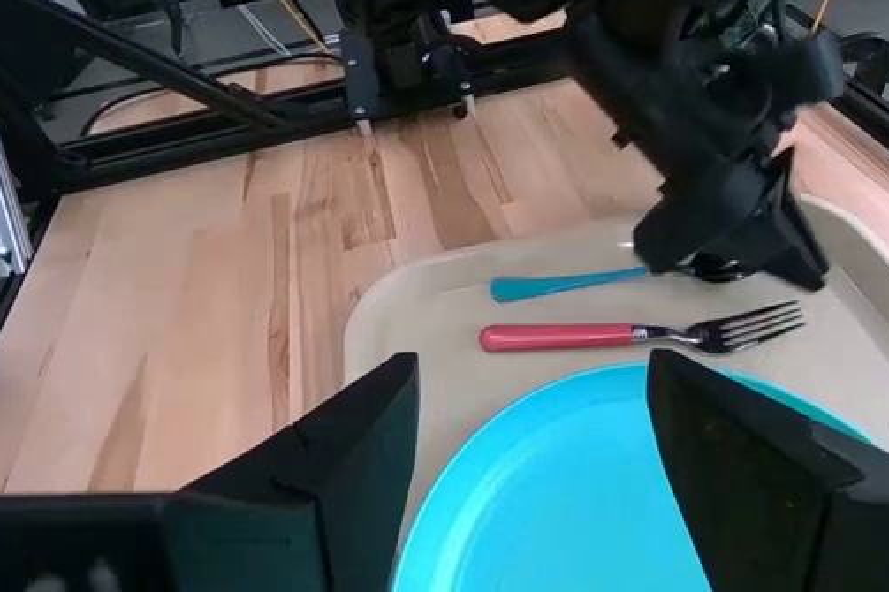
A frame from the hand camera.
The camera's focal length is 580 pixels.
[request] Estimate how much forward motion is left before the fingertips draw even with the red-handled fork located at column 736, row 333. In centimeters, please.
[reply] ~22.1 centimeters
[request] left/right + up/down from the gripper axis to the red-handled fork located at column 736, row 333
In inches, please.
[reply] 5.5 inches to the right; 4.0 inches down
